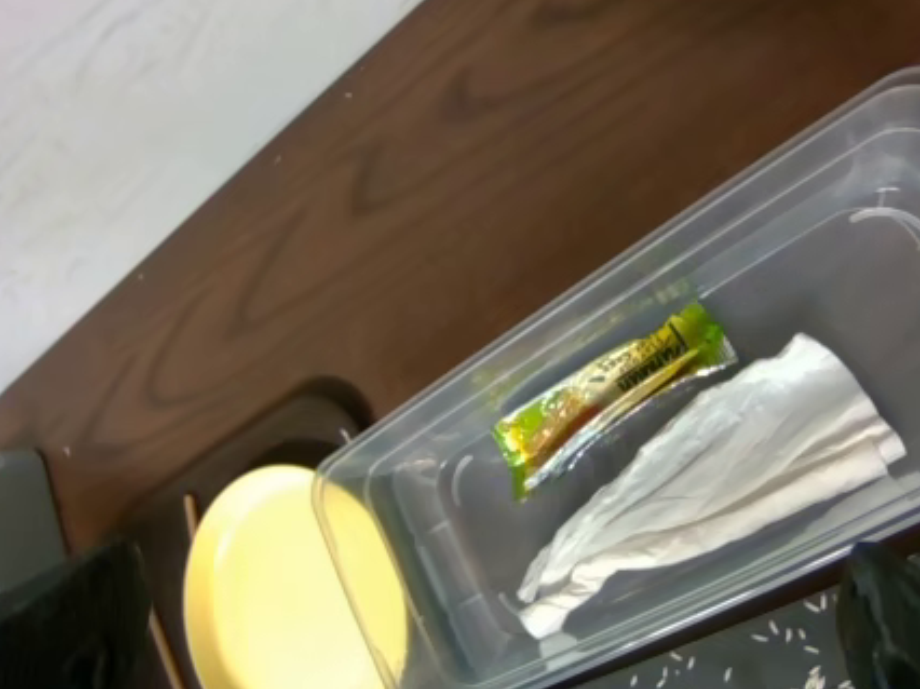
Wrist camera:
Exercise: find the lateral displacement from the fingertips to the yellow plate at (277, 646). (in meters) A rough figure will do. 0.14 m to the left.
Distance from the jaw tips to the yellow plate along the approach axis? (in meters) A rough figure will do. 0.27 m.
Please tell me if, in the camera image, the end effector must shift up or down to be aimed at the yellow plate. Down.
